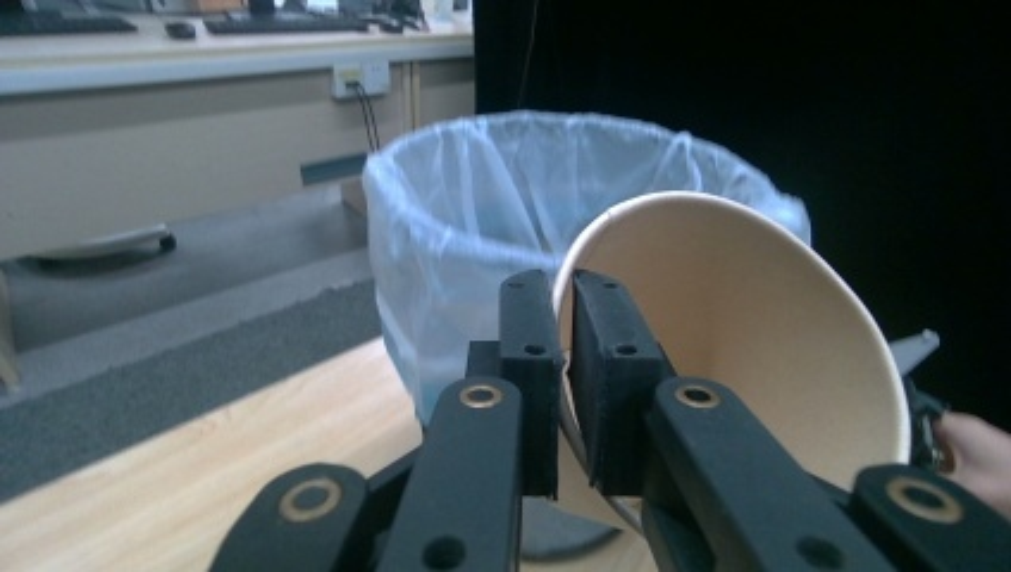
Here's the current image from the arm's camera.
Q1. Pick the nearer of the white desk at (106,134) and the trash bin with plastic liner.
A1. trash bin with plastic liner

